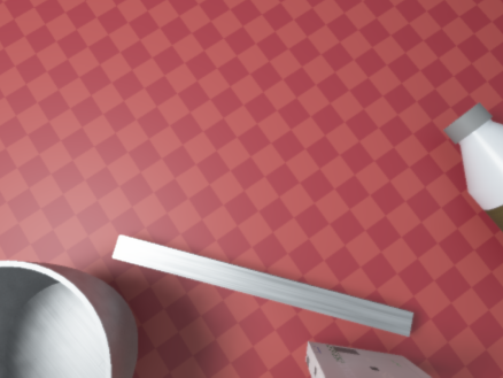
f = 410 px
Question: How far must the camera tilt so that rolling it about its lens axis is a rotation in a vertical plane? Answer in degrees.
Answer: 80

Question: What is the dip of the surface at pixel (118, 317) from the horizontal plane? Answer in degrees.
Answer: 85

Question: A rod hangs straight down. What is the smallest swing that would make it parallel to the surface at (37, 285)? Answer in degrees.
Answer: 16

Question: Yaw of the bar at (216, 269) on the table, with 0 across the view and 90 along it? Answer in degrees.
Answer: 15

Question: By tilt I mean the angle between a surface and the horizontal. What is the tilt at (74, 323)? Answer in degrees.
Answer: 0

